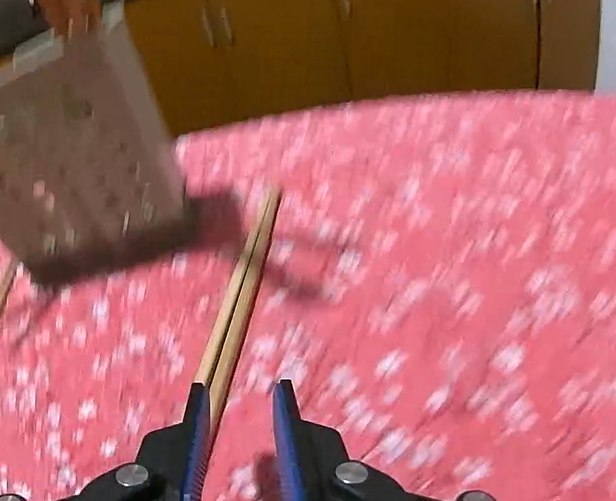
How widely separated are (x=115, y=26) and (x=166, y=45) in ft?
3.811

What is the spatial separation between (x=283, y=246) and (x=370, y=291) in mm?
60

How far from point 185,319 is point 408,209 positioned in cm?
14.3

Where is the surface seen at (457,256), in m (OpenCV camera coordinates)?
(0.080, 0.002, 0.214)

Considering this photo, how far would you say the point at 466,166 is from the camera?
273mm

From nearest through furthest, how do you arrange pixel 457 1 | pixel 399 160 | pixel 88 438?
pixel 88 438 → pixel 399 160 → pixel 457 1

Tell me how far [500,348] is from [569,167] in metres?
0.177

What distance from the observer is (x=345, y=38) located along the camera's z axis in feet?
4.040

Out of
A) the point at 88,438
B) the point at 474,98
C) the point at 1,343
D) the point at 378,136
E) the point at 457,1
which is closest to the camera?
the point at 88,438

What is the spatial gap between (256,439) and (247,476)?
1.6cm

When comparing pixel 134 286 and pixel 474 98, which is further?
pixel 474 98

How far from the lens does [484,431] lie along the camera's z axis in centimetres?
14.5

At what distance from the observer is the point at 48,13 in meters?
0.133

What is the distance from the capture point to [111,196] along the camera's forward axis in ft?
0.708

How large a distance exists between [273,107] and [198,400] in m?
1.372

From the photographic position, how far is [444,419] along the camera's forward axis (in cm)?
15.2

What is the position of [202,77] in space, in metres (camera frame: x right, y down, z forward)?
(-0.320, -0.567, 1.239)

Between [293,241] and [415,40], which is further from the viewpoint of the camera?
[415,40]

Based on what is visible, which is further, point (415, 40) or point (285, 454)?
point (415, 40)

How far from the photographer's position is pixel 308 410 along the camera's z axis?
0.163 m

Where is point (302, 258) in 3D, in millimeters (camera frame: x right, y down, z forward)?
(-3, 5, 228)

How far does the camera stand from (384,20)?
1203 mm

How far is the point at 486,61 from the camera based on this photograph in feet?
4.374
